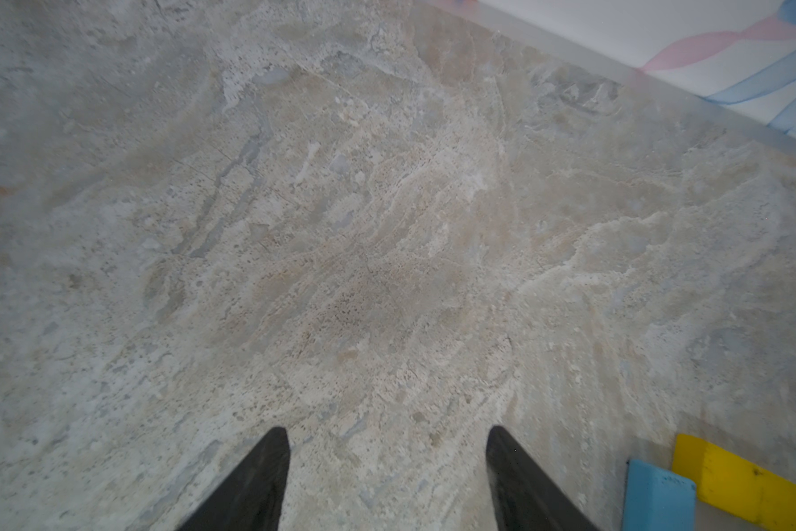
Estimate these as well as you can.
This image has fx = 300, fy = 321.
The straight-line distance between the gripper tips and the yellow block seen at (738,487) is 220 mm.
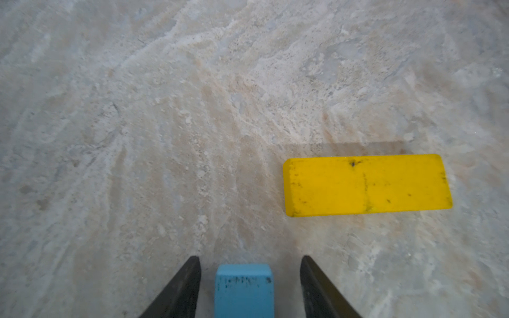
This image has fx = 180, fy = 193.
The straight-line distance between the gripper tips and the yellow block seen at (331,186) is 58 mm.
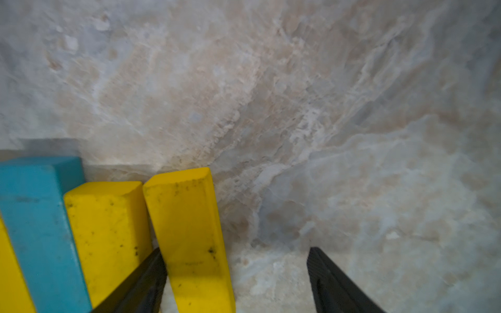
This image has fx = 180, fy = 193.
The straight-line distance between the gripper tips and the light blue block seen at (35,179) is 101 mm.
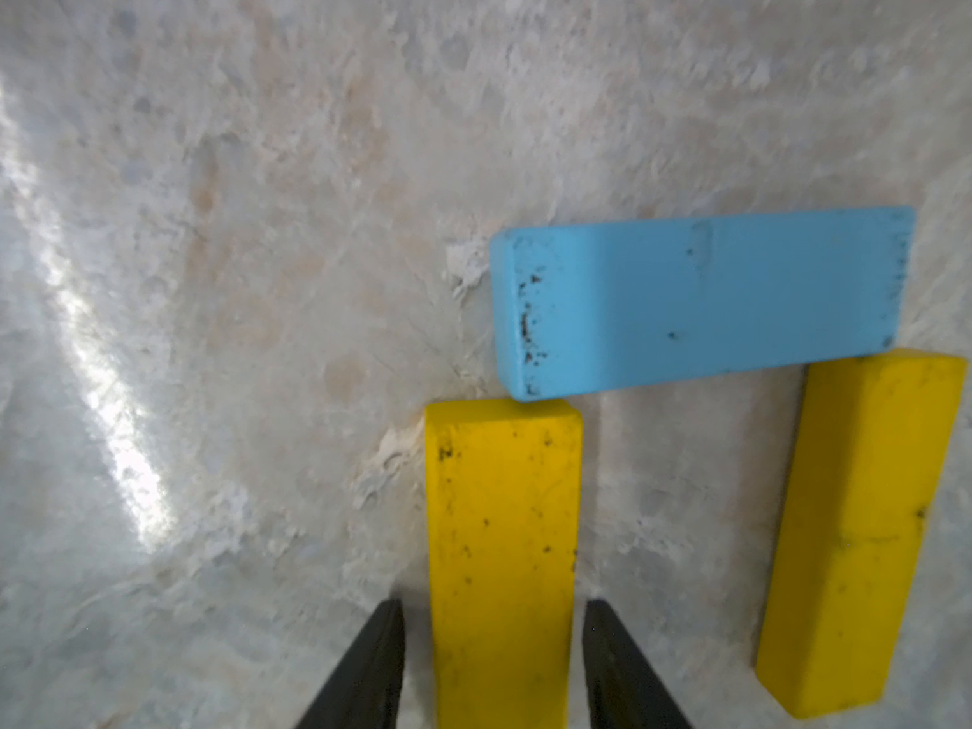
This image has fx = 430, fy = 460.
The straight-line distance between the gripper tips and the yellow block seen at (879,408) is 96 mm.
